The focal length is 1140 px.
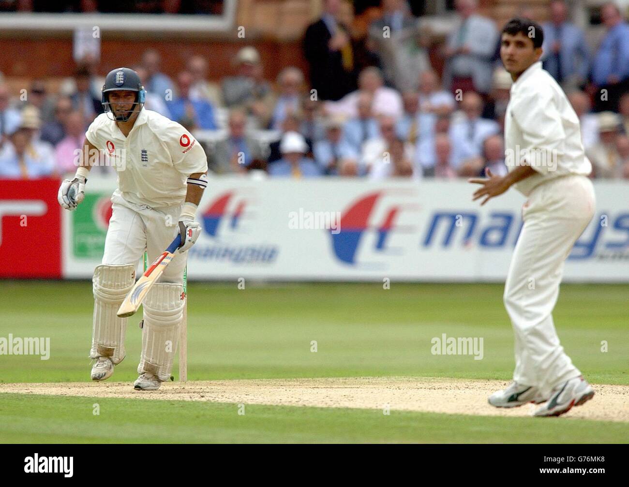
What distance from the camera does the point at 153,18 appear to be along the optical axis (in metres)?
23.2

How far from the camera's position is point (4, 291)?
16.5 metres

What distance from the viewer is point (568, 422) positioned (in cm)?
719

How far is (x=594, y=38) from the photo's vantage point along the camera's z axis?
76.6 feet

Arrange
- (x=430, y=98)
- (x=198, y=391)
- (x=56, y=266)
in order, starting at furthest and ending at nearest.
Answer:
(x=430, y=98)
(x=56, y=266)
(x=198, y=391)

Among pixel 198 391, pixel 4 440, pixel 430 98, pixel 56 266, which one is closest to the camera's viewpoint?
pixel 4 440

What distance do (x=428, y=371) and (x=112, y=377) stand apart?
278 cm

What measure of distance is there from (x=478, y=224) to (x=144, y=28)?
30.2 ft

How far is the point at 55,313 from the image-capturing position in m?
14.3

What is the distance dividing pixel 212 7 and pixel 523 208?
16894 mm

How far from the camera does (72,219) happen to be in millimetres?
17234

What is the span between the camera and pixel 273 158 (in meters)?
18.8

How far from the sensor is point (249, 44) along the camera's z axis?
76.6ft

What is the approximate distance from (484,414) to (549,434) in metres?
0.78

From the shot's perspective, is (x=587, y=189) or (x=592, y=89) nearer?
(x=587, y=189)

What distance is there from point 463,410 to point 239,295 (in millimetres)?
9001

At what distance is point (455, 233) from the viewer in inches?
686

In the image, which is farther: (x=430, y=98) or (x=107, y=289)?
(x=430, y=98)

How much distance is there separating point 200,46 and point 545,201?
16992 mm

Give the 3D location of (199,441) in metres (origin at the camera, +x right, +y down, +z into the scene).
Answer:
(-0.67, 1.16, 6.68)

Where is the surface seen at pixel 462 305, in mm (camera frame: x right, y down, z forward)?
(1975, 831, 15219)

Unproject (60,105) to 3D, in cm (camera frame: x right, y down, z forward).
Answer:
(-427, -232, 1919)

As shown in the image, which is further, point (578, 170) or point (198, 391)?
point (198, 391)
